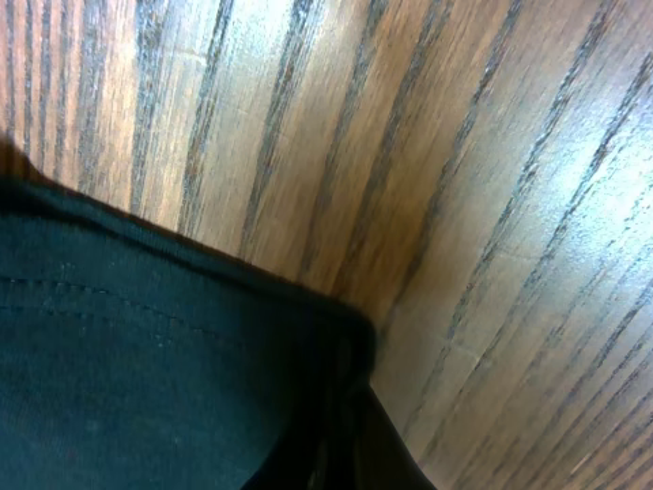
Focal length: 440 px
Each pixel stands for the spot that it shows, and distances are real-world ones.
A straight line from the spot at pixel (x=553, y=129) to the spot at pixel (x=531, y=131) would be 3 mm long.
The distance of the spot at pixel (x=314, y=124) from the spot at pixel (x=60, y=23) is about 44 mm.
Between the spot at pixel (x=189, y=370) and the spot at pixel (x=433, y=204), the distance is 63 mm.
